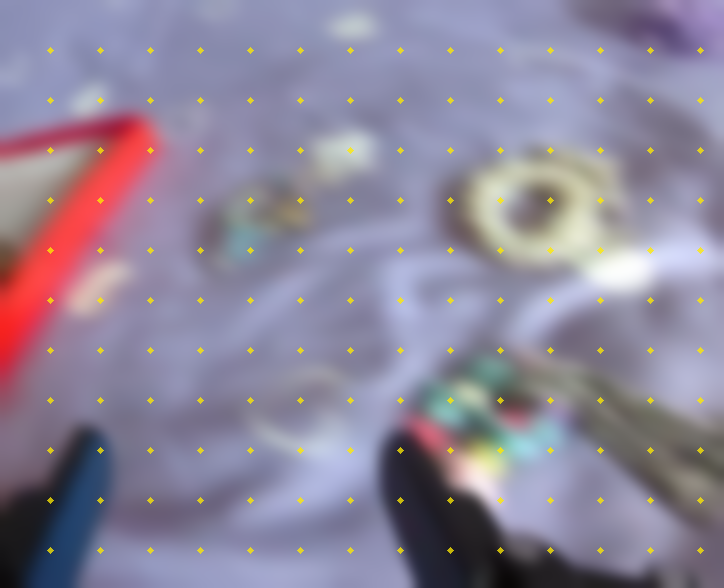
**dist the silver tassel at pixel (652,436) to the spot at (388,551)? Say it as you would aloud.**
ninety-five millimetres

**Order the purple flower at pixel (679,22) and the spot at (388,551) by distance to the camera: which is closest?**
the spot at (388,551)

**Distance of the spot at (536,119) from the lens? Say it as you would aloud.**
two hundred eighty millimetres

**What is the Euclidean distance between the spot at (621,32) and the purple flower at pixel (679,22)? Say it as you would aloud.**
forty-seven millimetres

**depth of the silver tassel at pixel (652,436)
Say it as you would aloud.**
one hundred sixty-six millimetres

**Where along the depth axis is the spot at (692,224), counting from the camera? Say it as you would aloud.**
two hundred twenty-one millimetres

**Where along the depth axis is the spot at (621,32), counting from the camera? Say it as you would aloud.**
three hundred thirty-one millimetres

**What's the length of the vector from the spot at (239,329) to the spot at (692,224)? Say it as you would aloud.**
two hundred ten millimetres

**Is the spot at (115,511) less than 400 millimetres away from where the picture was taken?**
yes

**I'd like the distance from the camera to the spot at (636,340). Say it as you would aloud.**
one hundred ninety-one millimetres

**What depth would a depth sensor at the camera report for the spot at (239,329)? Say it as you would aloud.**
two hundred twenty-nine millimetres

